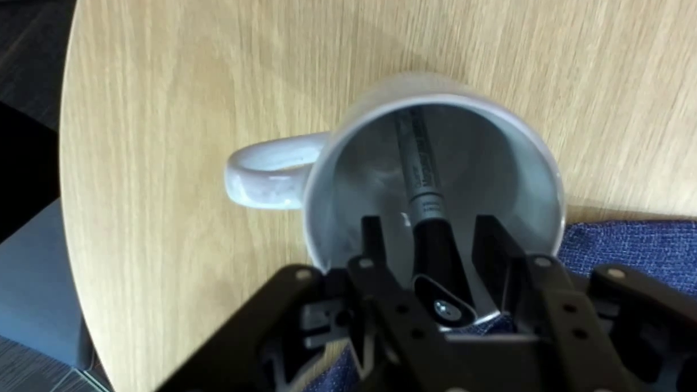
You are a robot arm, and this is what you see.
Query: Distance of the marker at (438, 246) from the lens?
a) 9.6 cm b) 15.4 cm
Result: b)
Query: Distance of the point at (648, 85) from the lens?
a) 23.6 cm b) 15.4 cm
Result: a)
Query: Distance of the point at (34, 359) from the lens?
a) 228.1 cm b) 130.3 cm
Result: b)
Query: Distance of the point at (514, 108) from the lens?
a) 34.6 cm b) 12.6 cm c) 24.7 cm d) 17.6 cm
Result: c)
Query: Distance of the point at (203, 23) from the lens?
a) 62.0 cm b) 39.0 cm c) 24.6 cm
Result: c)
